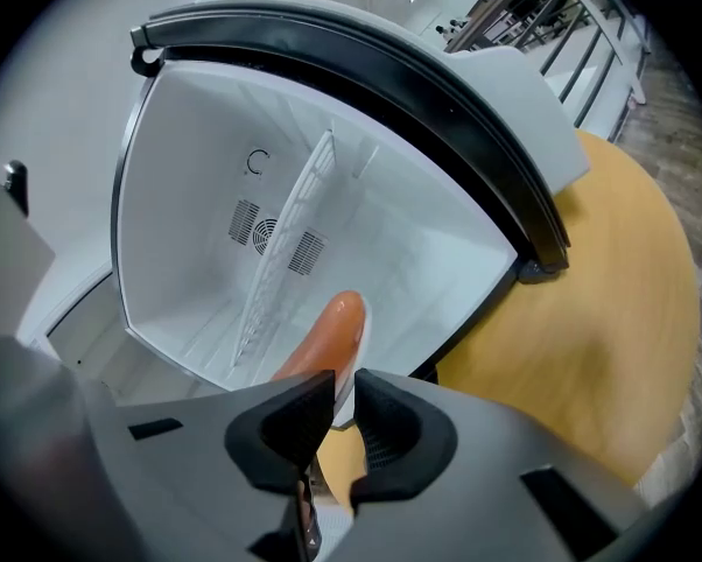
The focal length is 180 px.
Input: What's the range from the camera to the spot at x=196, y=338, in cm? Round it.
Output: 24 centimeters
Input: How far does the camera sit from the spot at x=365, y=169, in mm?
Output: 200 millimeters
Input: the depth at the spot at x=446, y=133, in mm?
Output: 83 millimeters
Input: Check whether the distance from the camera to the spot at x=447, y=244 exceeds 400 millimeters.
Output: No
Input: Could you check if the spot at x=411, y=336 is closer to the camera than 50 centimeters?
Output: Yes
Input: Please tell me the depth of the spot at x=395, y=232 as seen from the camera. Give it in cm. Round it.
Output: 34 centimeters
